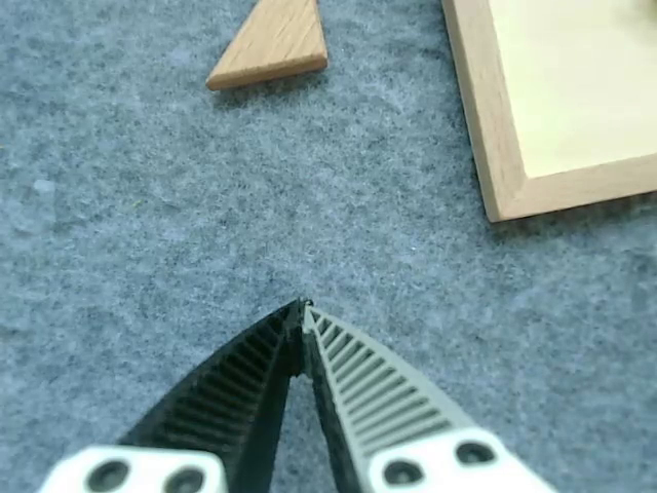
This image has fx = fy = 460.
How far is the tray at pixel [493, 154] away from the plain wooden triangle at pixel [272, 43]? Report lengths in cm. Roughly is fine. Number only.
7
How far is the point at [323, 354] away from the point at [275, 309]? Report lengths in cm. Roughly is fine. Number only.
3
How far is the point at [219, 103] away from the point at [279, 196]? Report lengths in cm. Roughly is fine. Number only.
3
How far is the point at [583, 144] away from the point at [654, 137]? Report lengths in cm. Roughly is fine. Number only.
2
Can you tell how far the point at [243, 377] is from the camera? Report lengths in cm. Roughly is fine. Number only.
10
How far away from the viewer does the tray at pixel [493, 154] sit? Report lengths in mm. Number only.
126
